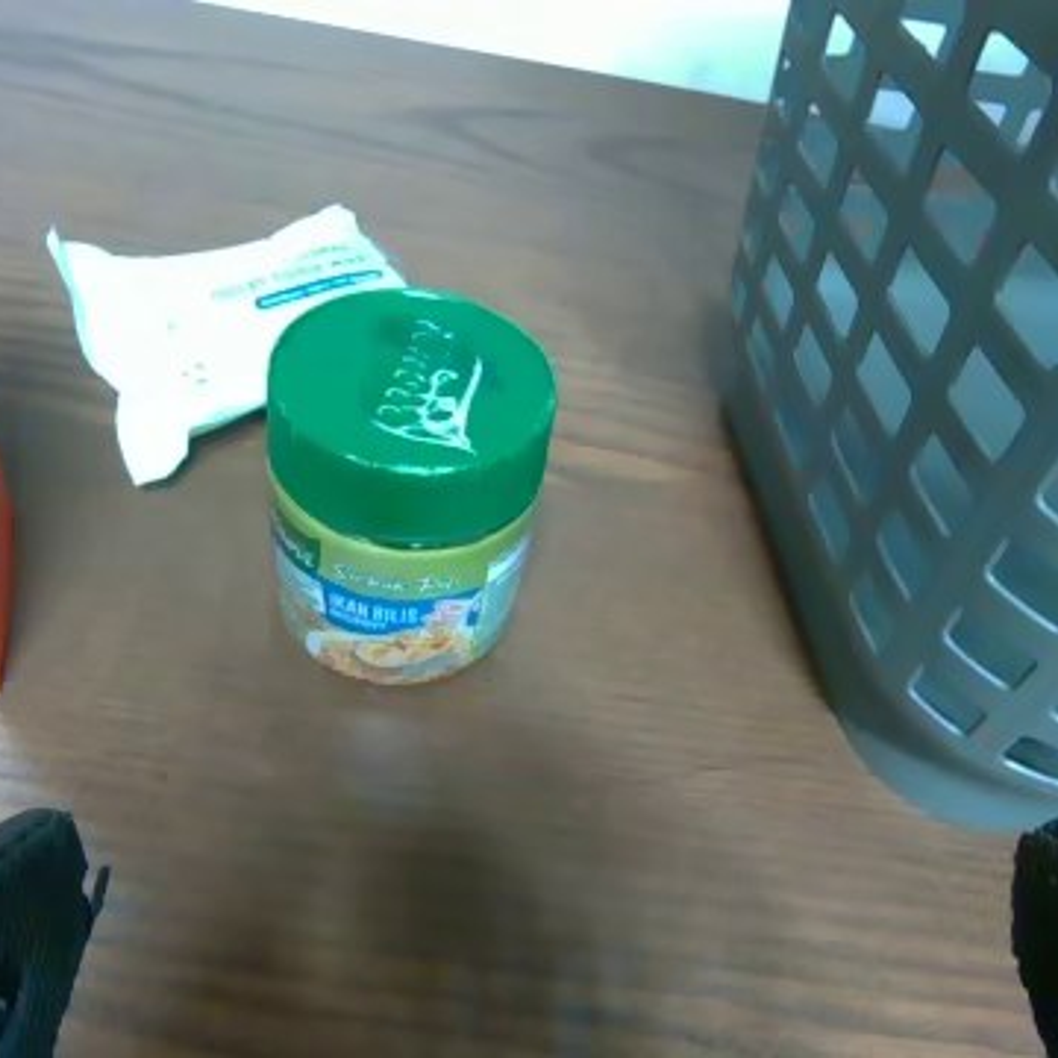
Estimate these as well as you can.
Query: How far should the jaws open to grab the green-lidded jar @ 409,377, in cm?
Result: Approximately 6.0 cm.
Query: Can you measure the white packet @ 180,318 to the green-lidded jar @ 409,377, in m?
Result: Just about 0.113 m.
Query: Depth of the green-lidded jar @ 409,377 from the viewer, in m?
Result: Close to 0.215 m.
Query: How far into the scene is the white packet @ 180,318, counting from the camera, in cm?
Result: 28.8 cm, roughly.
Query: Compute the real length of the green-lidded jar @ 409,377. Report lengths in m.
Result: around 0.099 m
